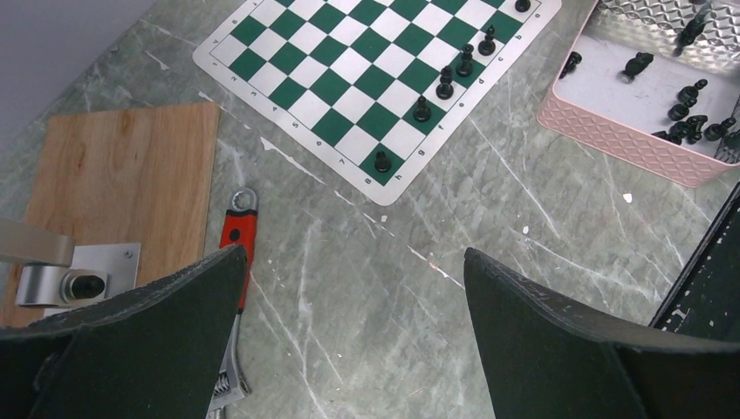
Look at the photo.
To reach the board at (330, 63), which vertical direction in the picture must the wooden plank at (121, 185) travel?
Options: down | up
up
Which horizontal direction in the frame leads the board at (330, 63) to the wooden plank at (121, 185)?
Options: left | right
left
